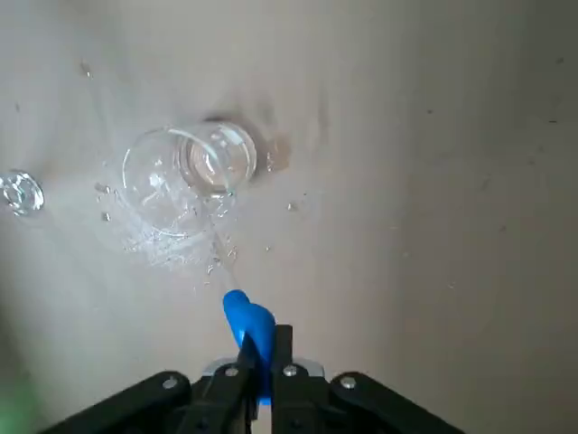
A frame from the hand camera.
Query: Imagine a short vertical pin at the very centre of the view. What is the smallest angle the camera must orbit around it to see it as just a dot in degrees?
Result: Approximately 21 degrees
